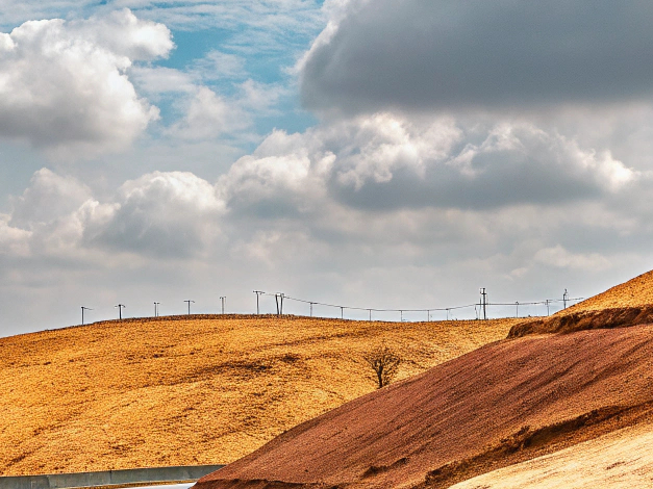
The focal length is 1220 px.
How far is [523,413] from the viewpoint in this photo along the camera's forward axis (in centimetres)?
2840

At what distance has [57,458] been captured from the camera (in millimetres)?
66005

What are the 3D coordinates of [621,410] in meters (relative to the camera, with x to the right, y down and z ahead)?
(6.10, 3.50, 25.97)

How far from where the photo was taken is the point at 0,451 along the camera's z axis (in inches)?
2762

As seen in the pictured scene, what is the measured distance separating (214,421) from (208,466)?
1229cm

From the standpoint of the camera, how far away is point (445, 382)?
33.1m

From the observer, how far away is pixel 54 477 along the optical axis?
50.6 m

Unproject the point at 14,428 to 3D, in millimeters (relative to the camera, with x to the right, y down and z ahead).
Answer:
(-19939, 11702, 75570)

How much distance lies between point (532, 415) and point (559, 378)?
2.22 m

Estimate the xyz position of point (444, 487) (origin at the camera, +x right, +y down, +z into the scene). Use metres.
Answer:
(2.39, 4.97, 24.86)

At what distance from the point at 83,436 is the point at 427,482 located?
158 feet

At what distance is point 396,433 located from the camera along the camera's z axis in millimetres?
30512

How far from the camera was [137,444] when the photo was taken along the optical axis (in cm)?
6730

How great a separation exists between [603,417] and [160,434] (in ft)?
152

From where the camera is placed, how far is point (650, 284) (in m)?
35.9

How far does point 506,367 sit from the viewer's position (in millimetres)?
32048
